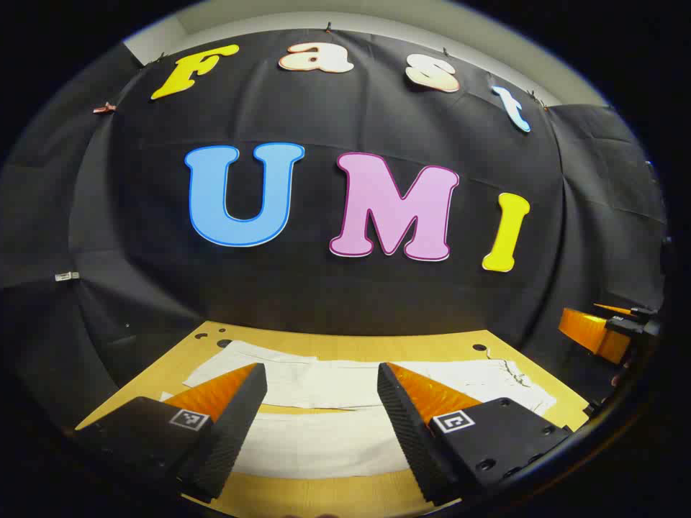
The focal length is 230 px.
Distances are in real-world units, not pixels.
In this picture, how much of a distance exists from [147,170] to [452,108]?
90.7 cm

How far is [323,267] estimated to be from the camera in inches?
23.26

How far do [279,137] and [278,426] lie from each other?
71.9 cm

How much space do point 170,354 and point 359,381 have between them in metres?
0.529

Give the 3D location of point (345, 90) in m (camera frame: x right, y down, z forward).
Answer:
(0.015, -0.502, 0.450)

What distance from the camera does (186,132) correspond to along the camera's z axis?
43.8 centimetres

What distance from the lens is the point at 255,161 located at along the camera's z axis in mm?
489

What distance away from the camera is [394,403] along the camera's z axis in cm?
10.5

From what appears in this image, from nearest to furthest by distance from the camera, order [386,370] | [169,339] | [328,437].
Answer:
[386,370]
[328,437]
[169,339]

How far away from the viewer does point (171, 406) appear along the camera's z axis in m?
0.061

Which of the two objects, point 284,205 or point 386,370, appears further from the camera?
point 284,205

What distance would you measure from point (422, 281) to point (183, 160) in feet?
2.544

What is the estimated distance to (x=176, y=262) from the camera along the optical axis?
55.6cm

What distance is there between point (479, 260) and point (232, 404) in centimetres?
70.0

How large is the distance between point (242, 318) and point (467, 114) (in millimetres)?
993

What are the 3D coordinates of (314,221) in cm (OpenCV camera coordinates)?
(-7.5, -10.4, 54.7)

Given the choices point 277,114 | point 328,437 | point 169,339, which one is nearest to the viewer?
point 328,437

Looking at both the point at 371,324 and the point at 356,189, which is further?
the point at 371,324

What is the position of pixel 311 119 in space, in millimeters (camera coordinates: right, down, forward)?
(-75, -394, 471)

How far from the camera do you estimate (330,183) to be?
522mm

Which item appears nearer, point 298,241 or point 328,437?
point 328,437

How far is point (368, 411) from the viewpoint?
0.370 metres

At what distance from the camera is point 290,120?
0.467 metres
